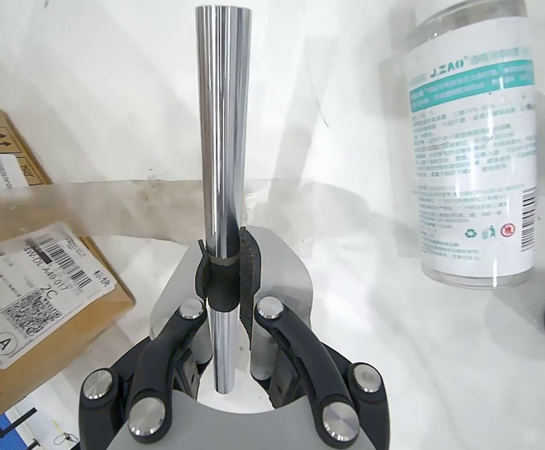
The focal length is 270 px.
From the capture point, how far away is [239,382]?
216 mm

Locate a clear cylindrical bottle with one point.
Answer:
(474, 136)

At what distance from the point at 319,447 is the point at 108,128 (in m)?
0.230

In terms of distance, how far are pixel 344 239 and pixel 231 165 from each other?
8.7cm

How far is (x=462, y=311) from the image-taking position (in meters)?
0.140

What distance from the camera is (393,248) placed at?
14.5 centimetres

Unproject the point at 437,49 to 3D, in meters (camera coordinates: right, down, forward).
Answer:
(0.053, -0.057, 0.088)

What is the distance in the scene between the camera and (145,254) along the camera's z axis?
21.5cm

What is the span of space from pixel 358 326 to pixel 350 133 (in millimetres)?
113

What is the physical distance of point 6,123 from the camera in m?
0.232

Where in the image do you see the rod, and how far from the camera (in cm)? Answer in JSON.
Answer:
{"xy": [223, 136], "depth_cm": 8.7}

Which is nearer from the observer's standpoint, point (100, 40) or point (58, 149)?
point (100, 40)

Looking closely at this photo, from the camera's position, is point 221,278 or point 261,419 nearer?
point 261,419

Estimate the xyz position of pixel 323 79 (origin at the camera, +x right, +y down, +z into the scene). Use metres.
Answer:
(0.025, -0.073, 0.137)

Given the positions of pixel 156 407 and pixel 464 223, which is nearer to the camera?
pixel 156 407

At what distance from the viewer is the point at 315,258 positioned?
16.2cm

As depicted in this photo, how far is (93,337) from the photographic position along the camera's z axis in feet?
0.723

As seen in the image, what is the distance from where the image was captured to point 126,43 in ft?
0.562

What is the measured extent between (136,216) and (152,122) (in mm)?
75
